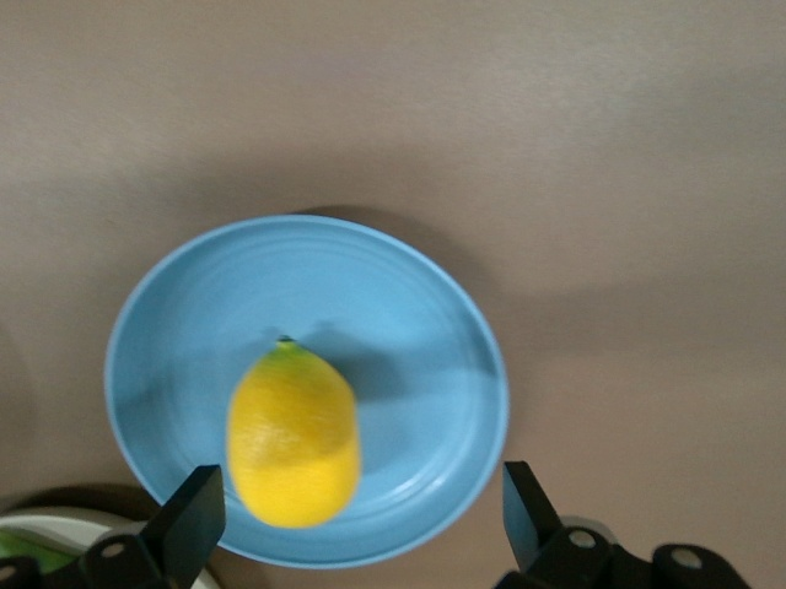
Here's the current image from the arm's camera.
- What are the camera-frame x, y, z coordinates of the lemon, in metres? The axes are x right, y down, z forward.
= (-0.043, 0.061, 0.200)
